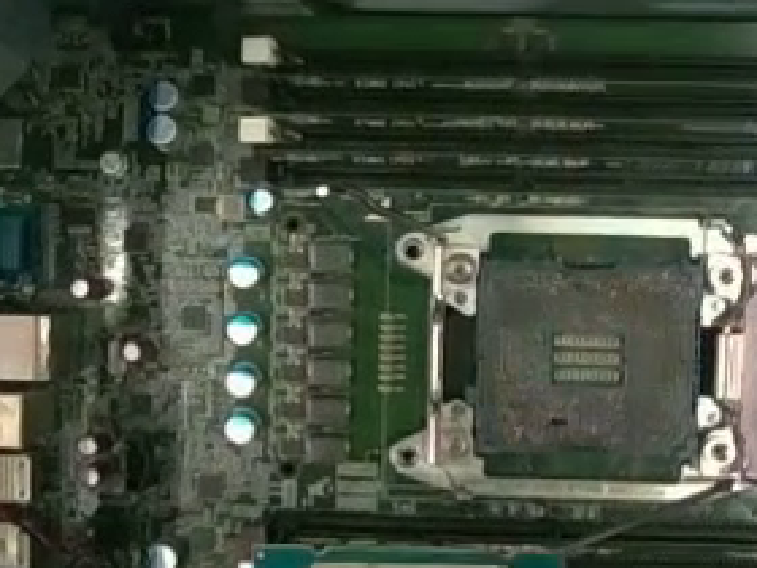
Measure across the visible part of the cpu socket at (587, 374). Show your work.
Real size ≈ 7.5 cm
Endpoints: (584, 495), (591, 216)
Apparent size = √((591 - 584)² + (495 - 216)²) = 279 px
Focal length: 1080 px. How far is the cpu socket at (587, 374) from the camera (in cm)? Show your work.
Distance = focal length × real size / apparent size = 1080 × 7.5 / 279 = 29.0 cm
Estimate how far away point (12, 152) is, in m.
0.270
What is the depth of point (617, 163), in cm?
28.6
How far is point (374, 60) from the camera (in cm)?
28.9
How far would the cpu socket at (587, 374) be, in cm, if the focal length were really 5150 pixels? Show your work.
Distance = focal length × real size / apparent size = 5150 × 7.5 / 279 = 138.4 cm
